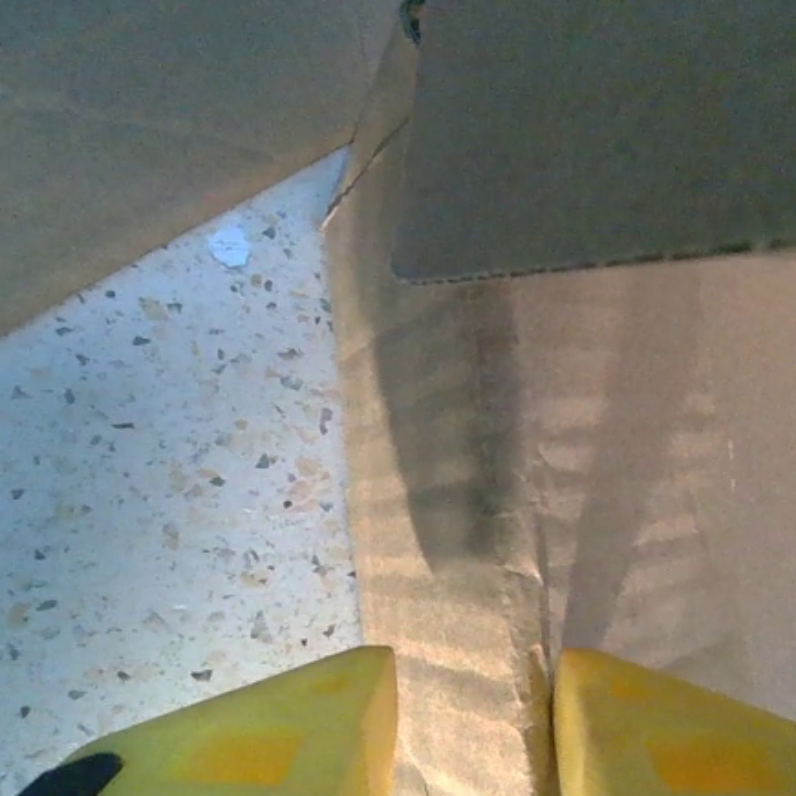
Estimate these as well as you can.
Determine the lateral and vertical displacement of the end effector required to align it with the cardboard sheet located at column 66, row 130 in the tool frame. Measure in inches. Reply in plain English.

Aligning the claw with the cardboard sheet located at column 66, row 130 in the gripper frame takes 2.8in to the left and 2.5in up.

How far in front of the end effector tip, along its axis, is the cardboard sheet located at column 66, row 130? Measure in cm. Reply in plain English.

Along the gripper's pointing direction, the cardboard sheet located at column 66, row 130 lies ahead of the fingertips by 6.3cm.

